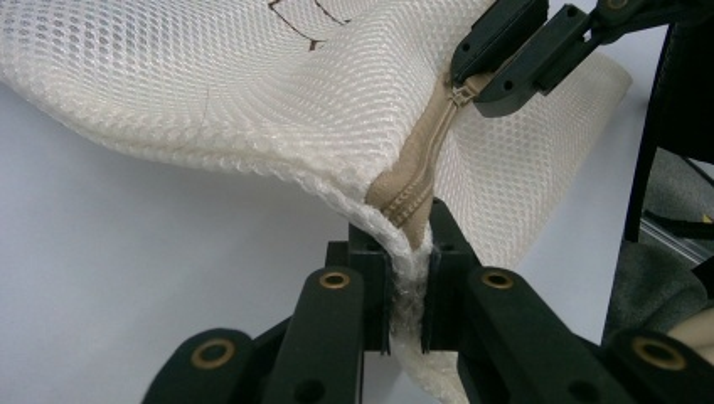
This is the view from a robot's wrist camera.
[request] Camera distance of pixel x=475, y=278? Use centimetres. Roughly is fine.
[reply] 7 cm, roughly.
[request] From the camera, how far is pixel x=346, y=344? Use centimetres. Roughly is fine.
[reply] I'd estimate 6 cm.
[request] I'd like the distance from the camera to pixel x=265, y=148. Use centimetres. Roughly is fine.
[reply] It's roughly 9 cm from the lens.
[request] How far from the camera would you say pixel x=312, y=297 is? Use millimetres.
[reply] The depth is 67 mm.
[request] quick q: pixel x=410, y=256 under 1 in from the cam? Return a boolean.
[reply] False
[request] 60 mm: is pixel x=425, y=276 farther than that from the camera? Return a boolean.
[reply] True
